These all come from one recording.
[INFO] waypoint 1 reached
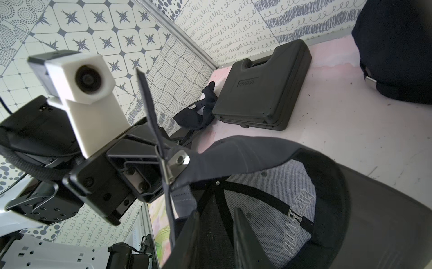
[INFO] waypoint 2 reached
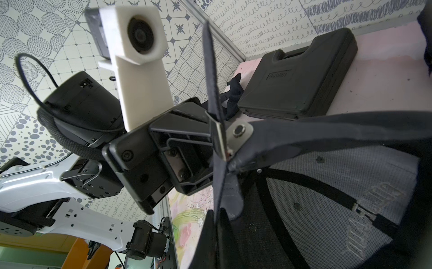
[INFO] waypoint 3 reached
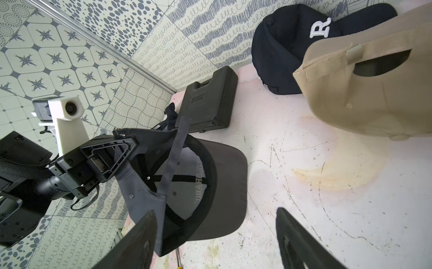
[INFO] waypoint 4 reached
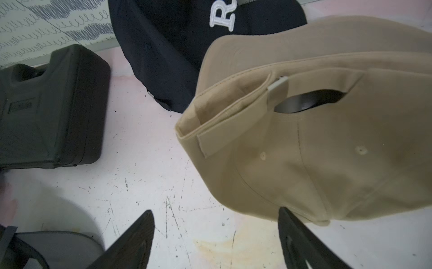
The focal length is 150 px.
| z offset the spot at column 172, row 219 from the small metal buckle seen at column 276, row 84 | 102 mm |
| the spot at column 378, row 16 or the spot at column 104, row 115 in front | the spot at column 378, row 16 |
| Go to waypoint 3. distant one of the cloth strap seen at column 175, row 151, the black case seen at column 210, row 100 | the black case |
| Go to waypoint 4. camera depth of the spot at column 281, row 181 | 160 mm |
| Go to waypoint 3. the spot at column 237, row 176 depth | 319 mm |
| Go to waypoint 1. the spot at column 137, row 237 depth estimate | 653 mm |
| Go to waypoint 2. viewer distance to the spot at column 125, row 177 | 108 mm |
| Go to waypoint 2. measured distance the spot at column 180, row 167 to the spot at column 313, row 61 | 337 mm |
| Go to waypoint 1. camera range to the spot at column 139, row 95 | 668 mm |
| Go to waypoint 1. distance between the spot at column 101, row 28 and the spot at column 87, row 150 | 644 mm |
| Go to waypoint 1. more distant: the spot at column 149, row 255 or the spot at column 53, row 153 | the spot at column 149, row 255 |
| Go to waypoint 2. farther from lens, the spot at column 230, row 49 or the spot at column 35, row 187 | the spot at column 230, row 49 |
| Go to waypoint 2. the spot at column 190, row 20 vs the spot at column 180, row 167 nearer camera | the spot at column 180, row 167 |
